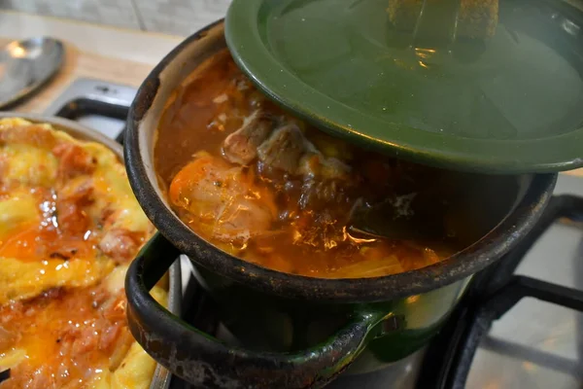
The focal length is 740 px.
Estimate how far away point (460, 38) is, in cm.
37.4
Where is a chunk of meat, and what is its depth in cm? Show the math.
Pixel: (222, 199)
Edges: (176, 175), (270, 224)
Size in the image = √((270 - 176)² + (224 - 175)²) = 106 px
Actual size ≈ 5.3 cm
Depth = focal length · actual size / size in the image = 740 · 5.3 / 106 = 37.0 cm
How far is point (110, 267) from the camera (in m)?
0.47
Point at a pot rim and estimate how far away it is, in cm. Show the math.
Pixel: (299, 282)
Edges: (130, 183), (497, 259)
Size in the image = √((497 - 130)² + (259 - 183)²) = 375 px
Actual size ≈ 16.2 cm
Depth = focal length · actual size / size in the image = 740 · 16.2 / 375 = 32.0 cm
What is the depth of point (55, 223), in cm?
49.6
